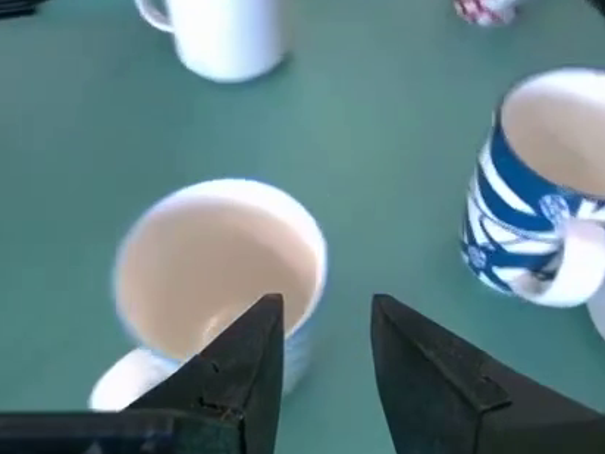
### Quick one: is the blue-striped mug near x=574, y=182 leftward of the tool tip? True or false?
false

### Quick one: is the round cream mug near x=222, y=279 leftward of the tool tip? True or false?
true

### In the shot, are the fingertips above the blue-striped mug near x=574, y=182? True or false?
false

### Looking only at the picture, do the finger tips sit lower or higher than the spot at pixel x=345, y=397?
higher

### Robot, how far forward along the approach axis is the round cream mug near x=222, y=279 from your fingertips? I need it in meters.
0.117m

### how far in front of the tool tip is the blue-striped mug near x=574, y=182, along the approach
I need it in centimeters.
10.4cm

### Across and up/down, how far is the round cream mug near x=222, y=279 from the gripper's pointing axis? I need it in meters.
left by 0.041m / down by 0.048m

